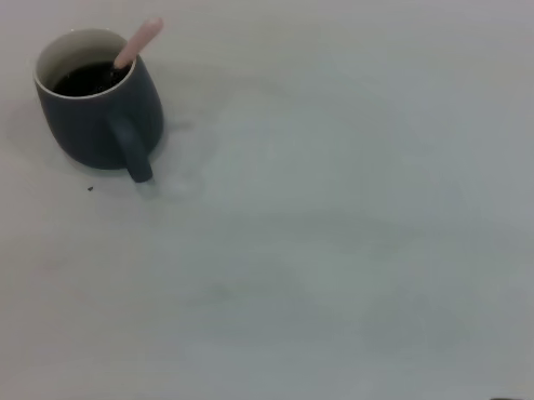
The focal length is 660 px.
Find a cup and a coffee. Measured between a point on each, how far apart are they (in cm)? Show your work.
Cup: pixel (109, 129), depth: about 53.2 cm
Coffee: pixel (95, 78), depth: about 56.7 cm
Offset in the image plane: about 5.5 cm
Depth offset = 56.7 - 53.2 = 3.5 cm
Total distance = sqrt(offset in the image plane^2 + depth offset^2) = sqrt(5.5^2 + 3.5^2) = 6.5 cm
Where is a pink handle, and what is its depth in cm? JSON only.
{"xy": [136, 48], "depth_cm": 53.1}
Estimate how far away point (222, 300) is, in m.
0.523
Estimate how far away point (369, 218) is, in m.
0.563
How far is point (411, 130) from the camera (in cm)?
61.2
